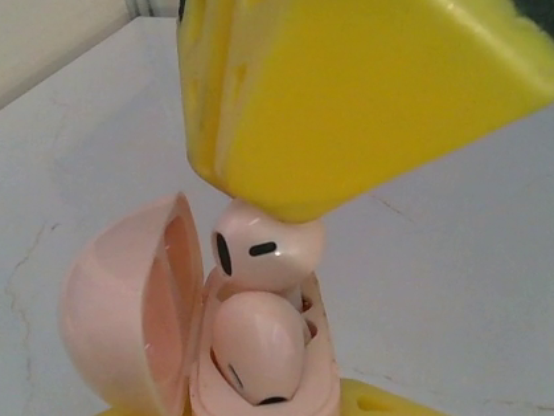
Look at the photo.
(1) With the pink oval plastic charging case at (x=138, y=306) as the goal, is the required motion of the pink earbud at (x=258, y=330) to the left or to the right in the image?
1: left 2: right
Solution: 1
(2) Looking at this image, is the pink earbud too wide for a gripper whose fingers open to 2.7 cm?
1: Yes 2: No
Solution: 2
